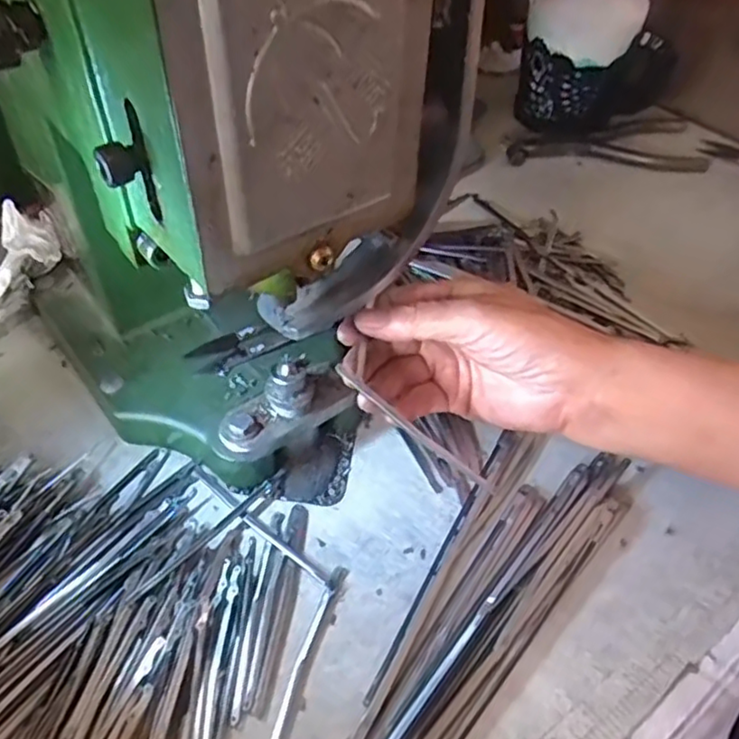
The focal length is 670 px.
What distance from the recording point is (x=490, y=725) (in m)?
0.270

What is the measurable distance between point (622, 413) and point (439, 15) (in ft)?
0.627

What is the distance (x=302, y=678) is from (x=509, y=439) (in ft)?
0.539

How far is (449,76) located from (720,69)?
44.0 cm

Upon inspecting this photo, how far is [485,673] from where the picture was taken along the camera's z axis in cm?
28.0

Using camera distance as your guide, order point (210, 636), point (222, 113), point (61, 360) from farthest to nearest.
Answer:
point (61, 360) → point (210, 636) → point (222, 113)

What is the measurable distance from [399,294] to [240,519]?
14.0cm

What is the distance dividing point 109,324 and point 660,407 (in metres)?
0.299

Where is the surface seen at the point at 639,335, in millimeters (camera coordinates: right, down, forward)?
(168, -21, 422)

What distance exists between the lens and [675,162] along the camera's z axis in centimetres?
56.6

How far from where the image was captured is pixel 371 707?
0.272m

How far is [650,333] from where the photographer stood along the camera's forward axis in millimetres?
425

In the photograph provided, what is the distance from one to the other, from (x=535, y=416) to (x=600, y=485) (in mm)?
53

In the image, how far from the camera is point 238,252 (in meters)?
0.218

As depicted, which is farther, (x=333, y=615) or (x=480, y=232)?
(x=480, y=232)

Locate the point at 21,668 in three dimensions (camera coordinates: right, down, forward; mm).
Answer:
(-146, 125, 273)

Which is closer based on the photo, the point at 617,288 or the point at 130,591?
the point at 130,591

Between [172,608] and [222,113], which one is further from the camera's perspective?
[172,608]

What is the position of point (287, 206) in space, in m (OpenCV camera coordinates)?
(-0.026, -0.052, 0.216)

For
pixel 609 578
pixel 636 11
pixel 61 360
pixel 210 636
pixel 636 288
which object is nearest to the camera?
pixel 210 636

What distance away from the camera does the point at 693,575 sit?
0.319 metres

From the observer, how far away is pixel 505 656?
28.6 cm

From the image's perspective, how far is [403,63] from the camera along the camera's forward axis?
215 millimetres
